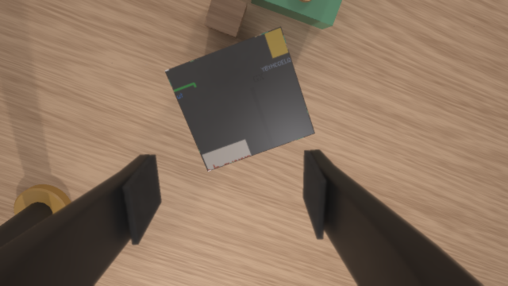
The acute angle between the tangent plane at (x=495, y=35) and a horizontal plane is 0°.
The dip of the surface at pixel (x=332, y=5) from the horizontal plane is 0°.
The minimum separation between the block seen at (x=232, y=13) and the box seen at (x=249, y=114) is 0.6 inches.
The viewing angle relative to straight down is 15°.
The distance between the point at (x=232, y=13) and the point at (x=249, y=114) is 9.1 inches.
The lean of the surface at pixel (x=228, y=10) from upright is 90°.
